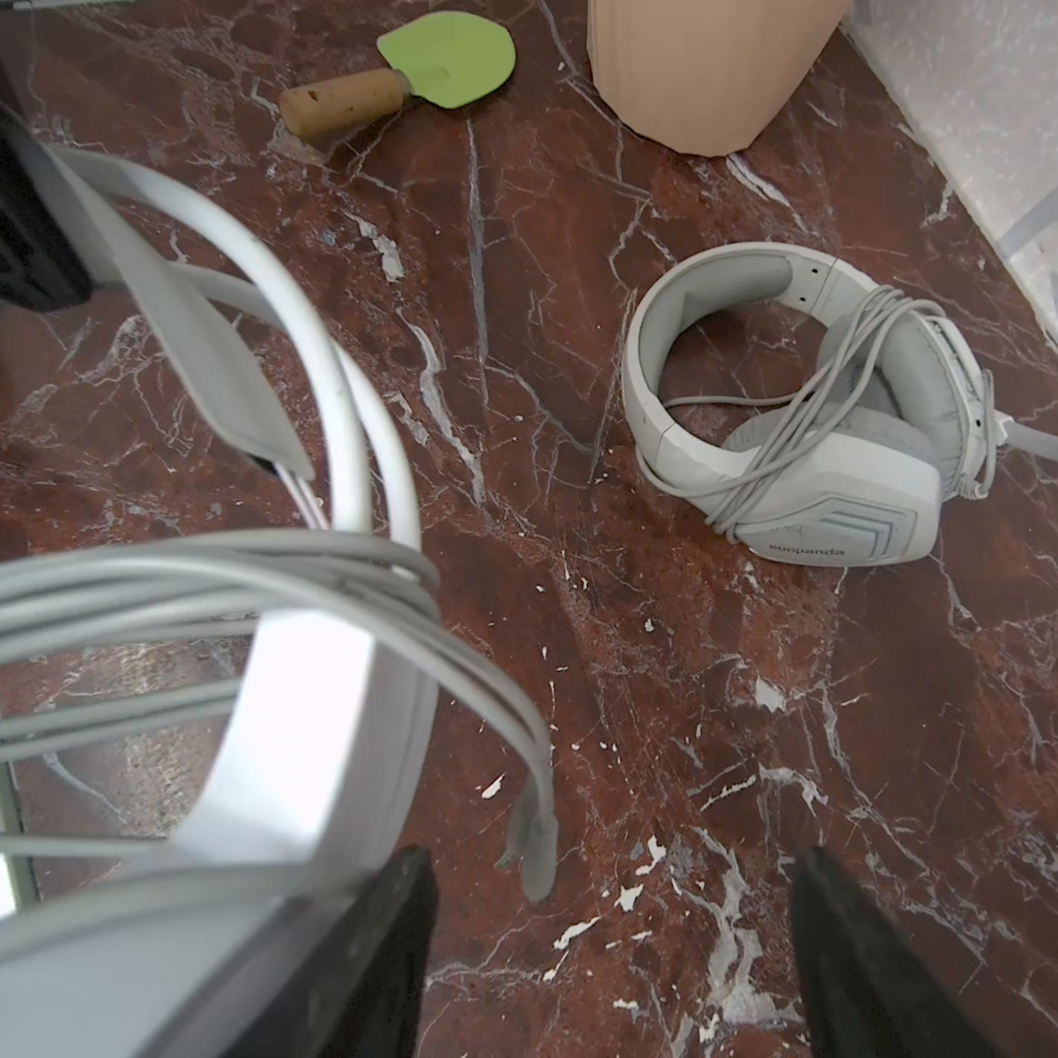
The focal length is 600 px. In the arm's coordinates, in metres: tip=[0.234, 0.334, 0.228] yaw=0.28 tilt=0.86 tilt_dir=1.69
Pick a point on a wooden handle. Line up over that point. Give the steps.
Wooden handle: at (336, 104)
Spot straight below the gripper: (517, 814)
Error right in the image ≈ -0.130 m
Error up in the image ≈ 0.372 m
Image right, in the arm's axes = (cos(yaw), sin(yaw)) = (cos(0.28), sin(0.28)) = (0.961, 0.276)
Image up, in the arm's axes = (-sin(yaw), cos(yaw)) = (-0.276, 0.961)
Move = error right × image right + error up × image up = -0.130 × (0.961, 0.276) + 0.372 × (-0.276, 0.961) = (-0.228, 0.322) m
Target = tip + move = (0.234, 0.334) + (-0.228, 0.322) = (0.006, 0.656) m
Distance to move = √((-0.228)² + 0.322²) = 0.395 m
Lined up to begin with (within 0.02 m)? 0.395 ≥ 0.02, so no
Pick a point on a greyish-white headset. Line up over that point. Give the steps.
Greyish-white headset: at (830, 482)
Spot straight below the gripper: (517, 814)
Error right in the image ≈ 0.134 m
Error up in the image ≈ 0.136 m
Image right, in the arm's axes = (cos(yaw), sin(yaw)) = (cos(0.28), sin(0.28)) = (0.961, 0.276)
Image up, in the arm's axes = (-sin(yaw), cos(yaw)) = (-0.276, 0.961)
Move = error right × image right + error up × image up = 0.134 × (0.961, 0.276) + 0.136 × (-0.276, 0.961) = (0.091, 0.168) m
Target = tip + move = (0.234, 0.334) + (0.091, 0.168) = (0.325, 0.502) m
Distance to move = √(0.091² + 0.168²) = 0.191 m
Lined up to begin with (within 0.02 m)? 0.191 ≥ 0.02, so no
